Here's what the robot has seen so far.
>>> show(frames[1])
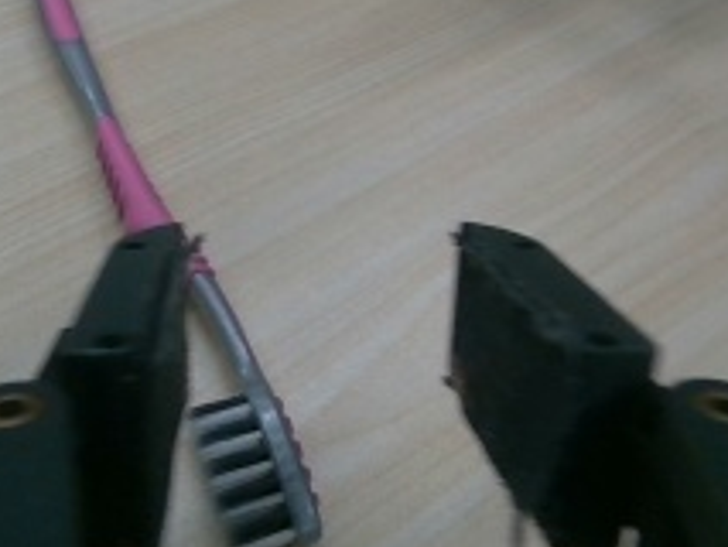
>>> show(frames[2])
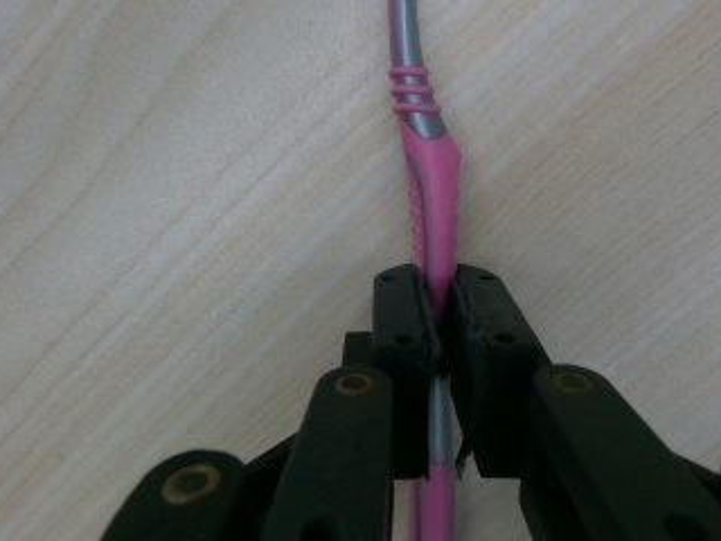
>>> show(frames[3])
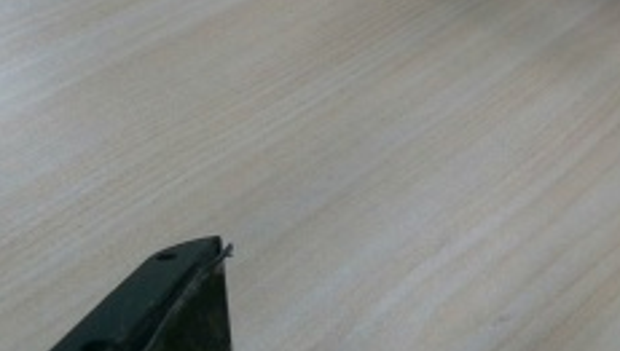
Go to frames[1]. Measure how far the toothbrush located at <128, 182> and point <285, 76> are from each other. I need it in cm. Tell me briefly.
Best guess: 6 cm.
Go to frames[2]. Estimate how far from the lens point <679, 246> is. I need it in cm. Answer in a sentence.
Its depth is about 10 cm.
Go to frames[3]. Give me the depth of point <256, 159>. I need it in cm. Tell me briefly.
Estimated at 16 cm.
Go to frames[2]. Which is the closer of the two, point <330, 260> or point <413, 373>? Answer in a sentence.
The nearer one is point <413, 373>.
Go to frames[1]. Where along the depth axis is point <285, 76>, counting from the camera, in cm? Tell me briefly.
Roughly 21 cm from the viewpoint.
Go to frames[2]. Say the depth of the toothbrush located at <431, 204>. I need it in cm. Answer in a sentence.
It's 9 cm away.
